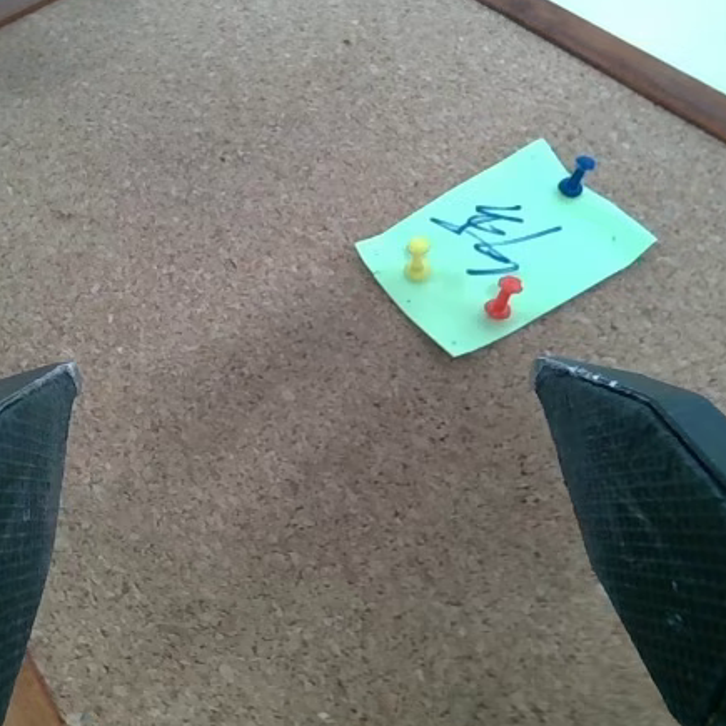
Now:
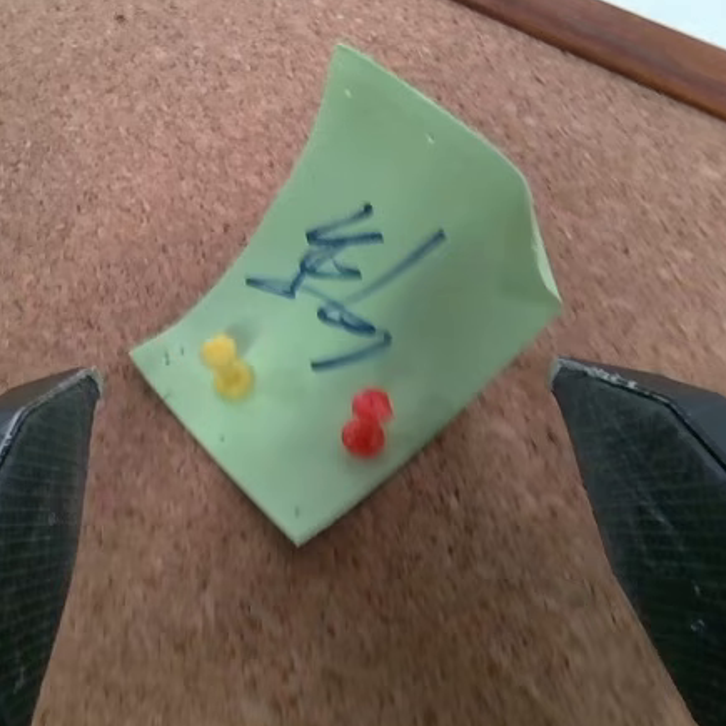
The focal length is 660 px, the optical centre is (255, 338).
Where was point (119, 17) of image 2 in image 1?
[345, 41]
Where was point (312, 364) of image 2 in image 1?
[468, 270]
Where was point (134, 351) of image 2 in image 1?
[354, 246]
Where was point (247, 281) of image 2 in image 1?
[431, 219]
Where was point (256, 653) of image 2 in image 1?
[422, 413]
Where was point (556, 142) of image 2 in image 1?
[641, 160]
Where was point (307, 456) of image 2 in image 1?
[461, 316]
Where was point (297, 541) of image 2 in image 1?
[453, 356]
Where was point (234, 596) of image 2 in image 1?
[411, 383]
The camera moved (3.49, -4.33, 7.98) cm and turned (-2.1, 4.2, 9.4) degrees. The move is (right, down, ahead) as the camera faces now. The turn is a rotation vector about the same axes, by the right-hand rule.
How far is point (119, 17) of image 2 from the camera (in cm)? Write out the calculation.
Same point in image 1: (345, 41)
Lens distortion: small
Corrected for the turn = (345, 41) rotated by (2.1, -4.2, -9.4) degrees = (245, 6)
Shift in x = 245 - 119 = 126 px
Pixels from centre = 245 - 255 = -10 px
Depth = (focal length * move right - pixels from centre * move ahead) / shift = (660 * 3.49 - (-10) * 7.98) / 126 = (2303.4 - (-79.8)) / 126 = 2383.2 / 126 = 18.9 cm
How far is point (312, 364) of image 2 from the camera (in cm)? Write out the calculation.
Same point in image 1: (468, 270)
Lens distortion: small
Corrected for the turn = (468, 270) rotated by (2.1, -4.2, -9.4) degrees = (401, 218)
Shift in y = 218 - 364 = -146 px
Pixels from centre = 218 - 338 = -120 px
Depth = (focal length * move down - pixels from centre * move ahead) / shift = (660 * (-4.33) - (-120) * 7.98) / (-146) = (-2857.8 - (-957.6)) / (-146) = -1900.2 / (-146) = 13.0 cm
